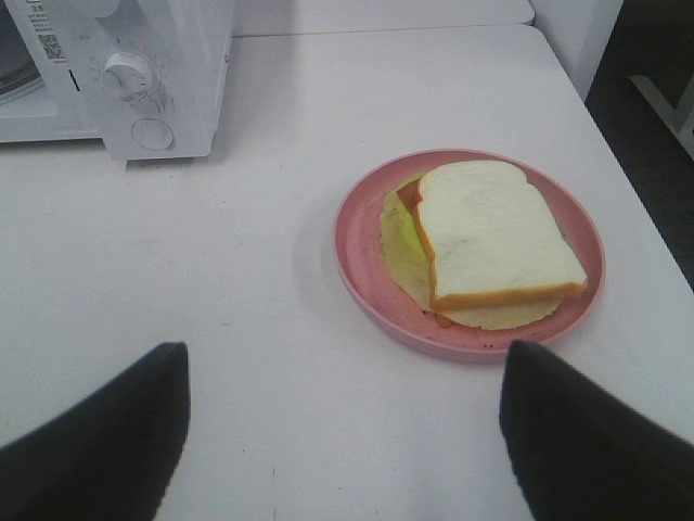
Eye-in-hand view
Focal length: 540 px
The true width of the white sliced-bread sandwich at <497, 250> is 10 centimeters.
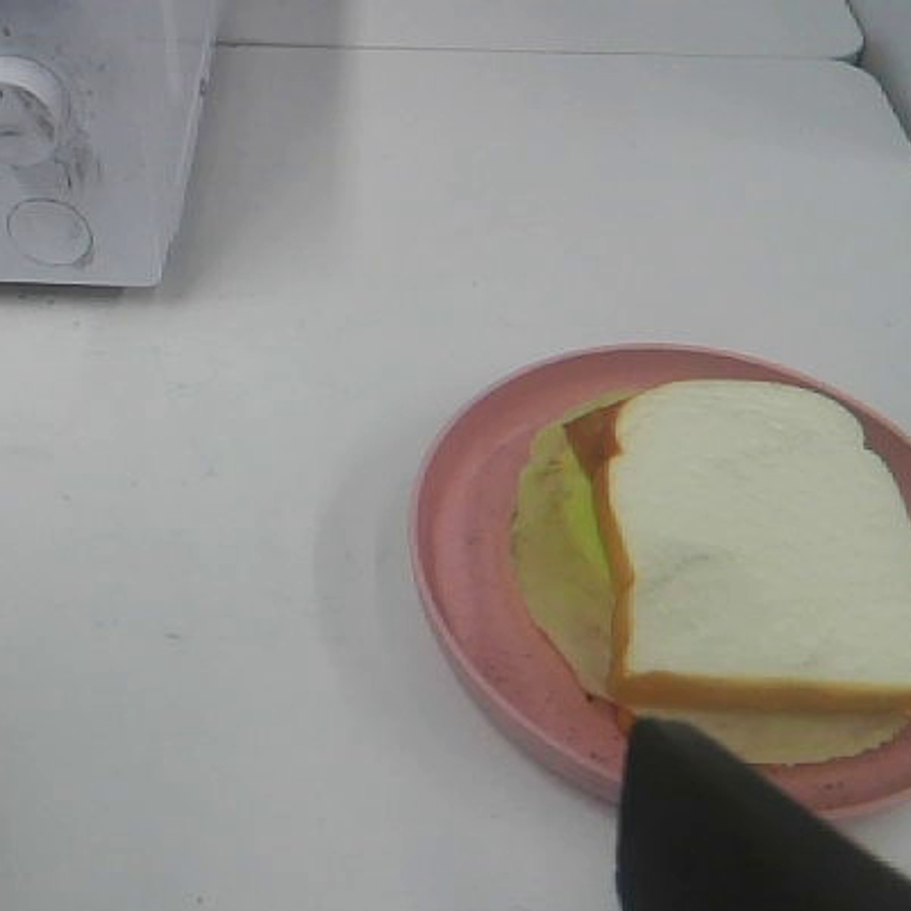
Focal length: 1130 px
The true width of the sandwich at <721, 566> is 13 centimeters.
